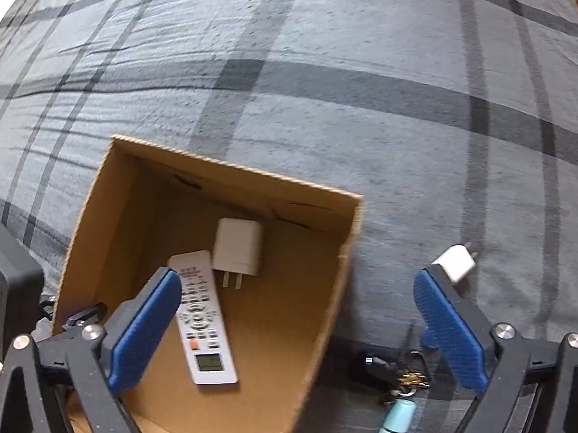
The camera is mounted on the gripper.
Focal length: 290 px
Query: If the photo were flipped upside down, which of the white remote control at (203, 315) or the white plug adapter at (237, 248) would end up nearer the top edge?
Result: the white remote control
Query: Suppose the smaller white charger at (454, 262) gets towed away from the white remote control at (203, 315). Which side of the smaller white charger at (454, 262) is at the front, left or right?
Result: right
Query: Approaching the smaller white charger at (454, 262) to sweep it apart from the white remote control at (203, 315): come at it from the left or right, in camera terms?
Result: left
